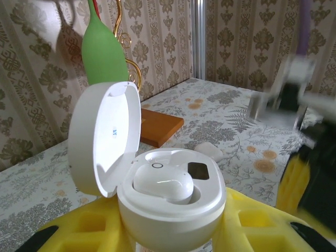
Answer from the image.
Measured from the camera, the open white case at pixel [171, 215] is 6 centimetres away.
Checking point [84, 88] against point [287, 76], the one with less depth is point [287, 76].
The distance from the camera to point [290, 104] comes out to 15 centimetres.
From the open white case at pixel [171, 215] to point [287, 76] it is 14 centimetres.
The vector from point [84, 88] to point [290, 104] has a length of 54 centimetres.
The distance of point [319, 61] from point [125, 243] is about 74 centimetres.
Measured point to point, point [249, 29] and point [147, 82] are 40 centimetres apart.
